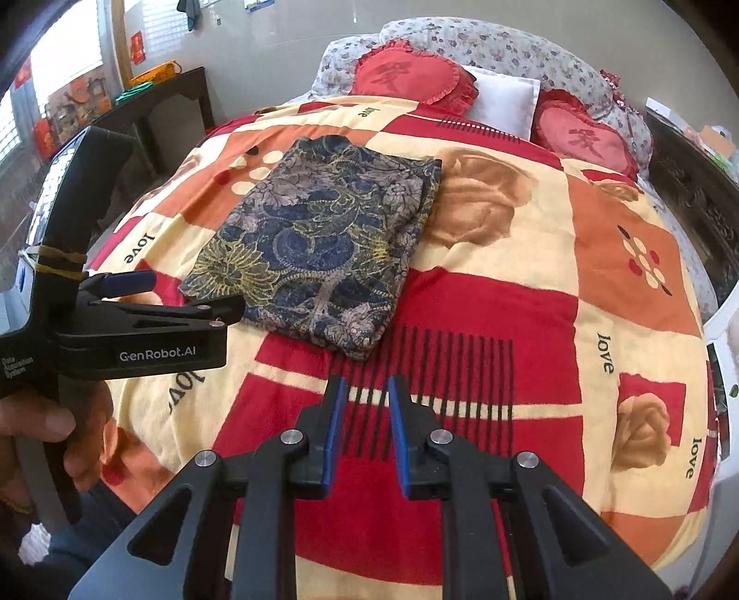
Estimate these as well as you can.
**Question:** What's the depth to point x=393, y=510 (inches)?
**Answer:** 6.1 inches

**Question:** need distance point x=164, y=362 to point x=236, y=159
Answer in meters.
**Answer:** 0.418 meters

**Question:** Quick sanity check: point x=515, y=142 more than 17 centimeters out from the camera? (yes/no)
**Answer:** Yes

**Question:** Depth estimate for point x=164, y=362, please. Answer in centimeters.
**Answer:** 9.7 centimeters

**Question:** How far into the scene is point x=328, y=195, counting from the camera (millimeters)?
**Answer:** 309 millimeters

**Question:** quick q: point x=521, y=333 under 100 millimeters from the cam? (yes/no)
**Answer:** No

